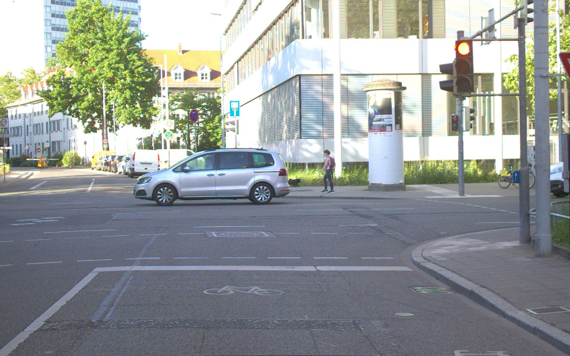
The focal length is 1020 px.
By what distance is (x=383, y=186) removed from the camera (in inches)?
1525

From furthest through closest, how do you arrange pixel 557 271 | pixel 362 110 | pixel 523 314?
pixel 362 110
pixel 557 271
pixel 523 314

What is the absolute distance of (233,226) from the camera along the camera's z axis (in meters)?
20.9

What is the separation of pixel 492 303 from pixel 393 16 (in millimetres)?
40340

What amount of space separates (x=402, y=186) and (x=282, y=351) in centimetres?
3085

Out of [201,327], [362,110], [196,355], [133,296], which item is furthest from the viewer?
[362,110]

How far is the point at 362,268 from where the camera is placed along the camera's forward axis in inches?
556

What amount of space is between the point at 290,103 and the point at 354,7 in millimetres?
6243

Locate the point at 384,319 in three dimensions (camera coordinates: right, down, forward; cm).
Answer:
(98, 140, 982)

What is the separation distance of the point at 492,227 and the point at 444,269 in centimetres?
742

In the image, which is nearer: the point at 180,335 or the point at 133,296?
the point at 180,335

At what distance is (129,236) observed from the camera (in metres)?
18.9

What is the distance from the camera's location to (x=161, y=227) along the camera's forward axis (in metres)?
21.0

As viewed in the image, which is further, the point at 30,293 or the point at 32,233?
the point at 32,233

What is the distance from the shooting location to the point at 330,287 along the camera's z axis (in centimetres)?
1209

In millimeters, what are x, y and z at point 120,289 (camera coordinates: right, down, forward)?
(-1858, 1307, 11641)

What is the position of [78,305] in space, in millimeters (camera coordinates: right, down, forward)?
(-2112, 1344, 10513)

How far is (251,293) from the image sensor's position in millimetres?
11459

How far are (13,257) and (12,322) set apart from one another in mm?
6562

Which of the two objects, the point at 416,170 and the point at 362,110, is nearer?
the point at 416,170

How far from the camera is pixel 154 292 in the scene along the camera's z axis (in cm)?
1143

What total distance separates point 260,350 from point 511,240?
9934 millimetres

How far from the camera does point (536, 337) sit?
9.02m
